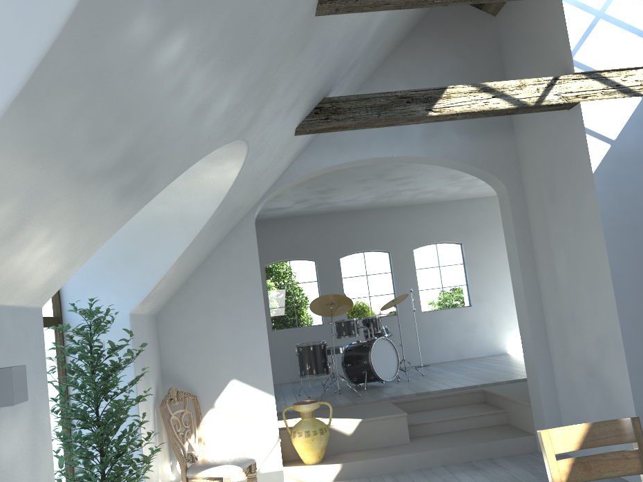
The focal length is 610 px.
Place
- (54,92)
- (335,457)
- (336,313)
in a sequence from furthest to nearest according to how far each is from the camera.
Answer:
(336,313) > (335,457) > (54,92)

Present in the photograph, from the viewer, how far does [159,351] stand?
565 cm

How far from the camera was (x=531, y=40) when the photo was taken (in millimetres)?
5775

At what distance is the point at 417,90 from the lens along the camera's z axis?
4967 mm

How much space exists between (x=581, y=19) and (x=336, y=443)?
4.65 metres

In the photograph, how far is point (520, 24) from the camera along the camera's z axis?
235 inches

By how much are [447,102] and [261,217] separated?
6.25 metres

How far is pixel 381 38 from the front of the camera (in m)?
5.15

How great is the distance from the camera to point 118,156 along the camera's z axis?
2238 mm

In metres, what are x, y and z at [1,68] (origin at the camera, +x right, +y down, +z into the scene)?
(-0.75, -0.40, 1.43)

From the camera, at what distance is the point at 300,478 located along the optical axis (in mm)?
5941

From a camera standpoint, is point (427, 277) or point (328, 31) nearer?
point (328, 31)

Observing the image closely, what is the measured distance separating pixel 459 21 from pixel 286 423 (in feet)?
14.9

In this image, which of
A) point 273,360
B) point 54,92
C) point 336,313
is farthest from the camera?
point 273,360

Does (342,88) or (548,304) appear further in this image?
(548,304)

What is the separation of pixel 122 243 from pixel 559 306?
13.0ft

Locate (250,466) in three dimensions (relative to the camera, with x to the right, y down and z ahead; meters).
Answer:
(-0.62, 1.96, 5.29)

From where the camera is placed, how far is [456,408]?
7368 mm

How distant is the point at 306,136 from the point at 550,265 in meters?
2.62

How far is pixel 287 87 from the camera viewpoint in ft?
11.9

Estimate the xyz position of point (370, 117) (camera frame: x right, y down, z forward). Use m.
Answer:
(0.39, -0.99, 4.90)

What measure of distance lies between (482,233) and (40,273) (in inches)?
395

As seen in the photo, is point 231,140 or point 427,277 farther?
point 427,277
